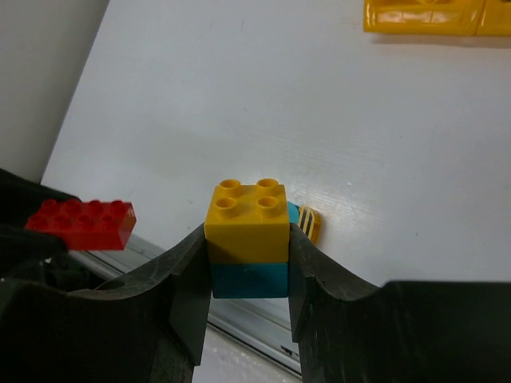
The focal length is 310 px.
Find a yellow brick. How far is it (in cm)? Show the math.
Position in the image: (247, 219)
Edges: (204, 222), (288, 220)
Size in pixels = √((288 - 204)² + (222 - 220)²) = 84 px
Physical size ≈ 3.2 cm
Distance from the camera = focal length × physical size / size in pixels = 310 × 3.2 / 84 = 11.8 cm
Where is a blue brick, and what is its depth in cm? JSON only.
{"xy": [252, 279], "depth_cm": 12.9}
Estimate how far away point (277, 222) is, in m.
0.119
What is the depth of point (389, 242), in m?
0.347
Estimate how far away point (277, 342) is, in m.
0.389
